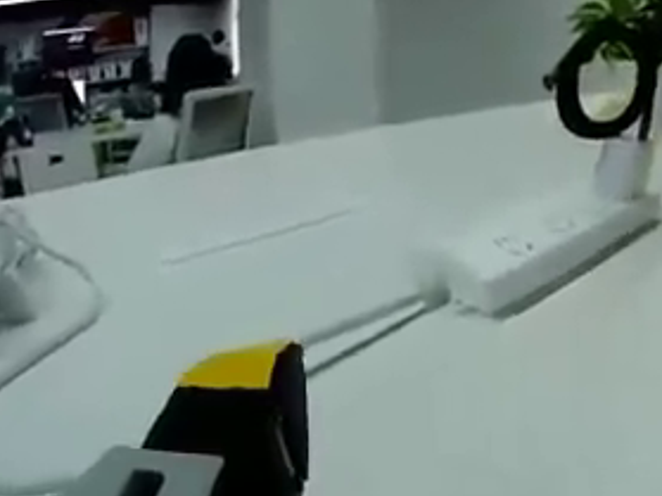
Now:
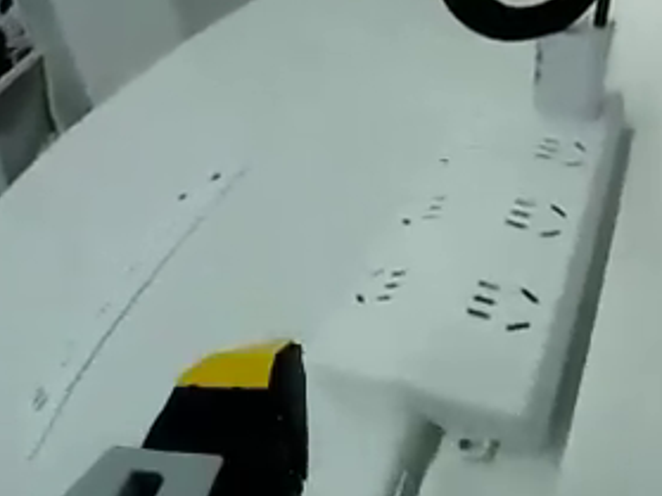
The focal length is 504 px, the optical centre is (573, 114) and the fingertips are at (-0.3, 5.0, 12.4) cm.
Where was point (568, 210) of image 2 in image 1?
[553, 237]
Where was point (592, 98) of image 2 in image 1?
[627, 188]
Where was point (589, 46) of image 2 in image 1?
[633, 151]
